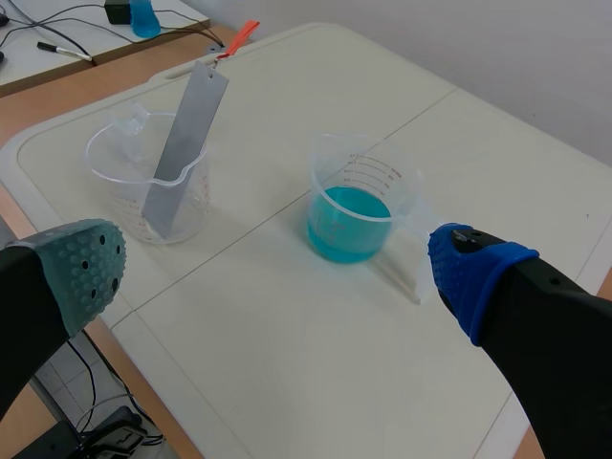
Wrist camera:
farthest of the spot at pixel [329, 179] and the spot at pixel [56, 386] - the spot at pixel [56, 386]
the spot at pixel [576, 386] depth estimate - 67 millimetres
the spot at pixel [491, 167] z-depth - 453 millimetres
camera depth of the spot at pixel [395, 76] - 555 millimetres
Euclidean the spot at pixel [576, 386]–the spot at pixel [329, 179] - 290 millimetres
